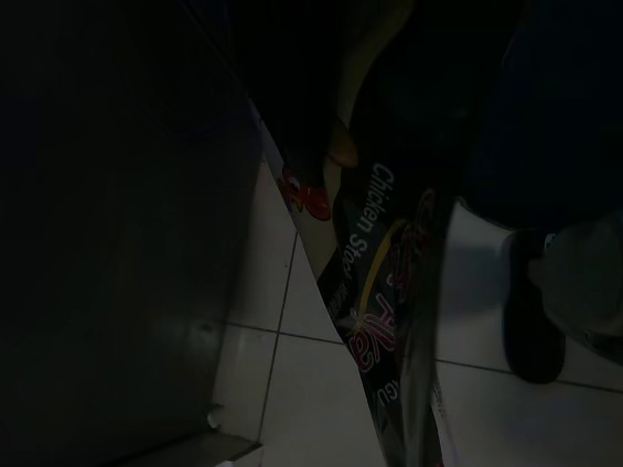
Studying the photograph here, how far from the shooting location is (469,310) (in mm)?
576

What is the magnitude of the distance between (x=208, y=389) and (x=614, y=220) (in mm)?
564

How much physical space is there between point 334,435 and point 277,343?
150mm

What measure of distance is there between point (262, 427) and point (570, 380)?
0.416 metres

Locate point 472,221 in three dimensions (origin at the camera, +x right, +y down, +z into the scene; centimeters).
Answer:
(21.1, -1.5, 58.1)

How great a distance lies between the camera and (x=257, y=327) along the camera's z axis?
668 millimetres

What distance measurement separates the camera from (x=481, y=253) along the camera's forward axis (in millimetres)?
577

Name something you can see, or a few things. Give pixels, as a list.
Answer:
- dark packet (379, 277)
- dark vertical panel (99, 234)

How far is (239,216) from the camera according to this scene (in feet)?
2.191

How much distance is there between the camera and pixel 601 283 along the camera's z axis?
27.6 centimetres

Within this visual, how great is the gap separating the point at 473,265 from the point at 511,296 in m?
0.058

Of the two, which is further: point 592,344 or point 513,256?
point 513,256

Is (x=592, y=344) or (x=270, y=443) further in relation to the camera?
(x=270, y=443)

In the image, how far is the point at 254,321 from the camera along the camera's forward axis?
2.201 ft

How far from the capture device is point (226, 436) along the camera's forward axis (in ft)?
2.115

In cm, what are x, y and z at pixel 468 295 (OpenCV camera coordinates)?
(20.3, 8.0, 57.8)

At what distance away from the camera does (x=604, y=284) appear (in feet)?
0.896
